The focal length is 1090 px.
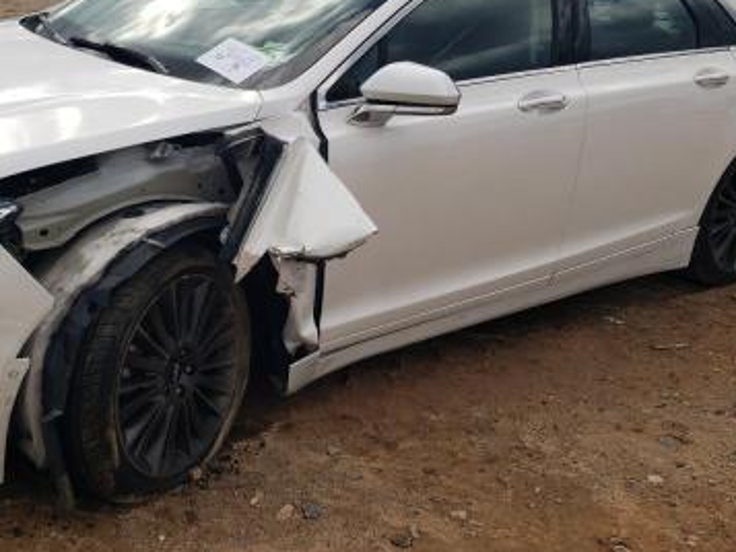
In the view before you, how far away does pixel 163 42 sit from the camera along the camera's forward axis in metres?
3.67

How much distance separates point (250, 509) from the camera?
3.21m

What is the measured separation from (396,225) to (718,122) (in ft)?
6.50

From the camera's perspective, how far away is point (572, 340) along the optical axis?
185 inches

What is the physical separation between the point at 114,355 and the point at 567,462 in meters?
1.65

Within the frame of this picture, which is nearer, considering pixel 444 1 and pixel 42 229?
pixel 42 229

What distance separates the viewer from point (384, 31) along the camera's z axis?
11.7 ft

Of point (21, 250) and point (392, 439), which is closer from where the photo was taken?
point (21, 250)

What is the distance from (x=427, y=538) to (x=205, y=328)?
87 centimetres

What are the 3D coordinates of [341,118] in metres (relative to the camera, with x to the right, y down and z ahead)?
(-0.08, -0.49, 3.38)

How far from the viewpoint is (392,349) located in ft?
12.6

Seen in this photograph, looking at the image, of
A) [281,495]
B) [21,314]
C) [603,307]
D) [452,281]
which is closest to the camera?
[21,314]

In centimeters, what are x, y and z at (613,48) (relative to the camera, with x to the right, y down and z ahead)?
(97, -90, 439)

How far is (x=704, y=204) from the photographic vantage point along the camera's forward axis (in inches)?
198

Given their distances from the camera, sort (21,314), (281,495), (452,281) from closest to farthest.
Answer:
(21,314)
(281,495)
(452,281)

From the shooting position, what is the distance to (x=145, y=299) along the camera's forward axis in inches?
114

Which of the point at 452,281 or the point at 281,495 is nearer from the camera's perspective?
the point at 281,495

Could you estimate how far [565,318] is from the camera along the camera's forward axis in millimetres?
4938

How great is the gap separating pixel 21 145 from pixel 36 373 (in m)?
0.59

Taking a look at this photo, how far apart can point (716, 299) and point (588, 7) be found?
1730 millimetres

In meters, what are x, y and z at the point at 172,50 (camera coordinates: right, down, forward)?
(-0.66, -0.76, 3.60)

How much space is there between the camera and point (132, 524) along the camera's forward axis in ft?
9.99

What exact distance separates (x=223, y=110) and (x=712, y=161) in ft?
8.53
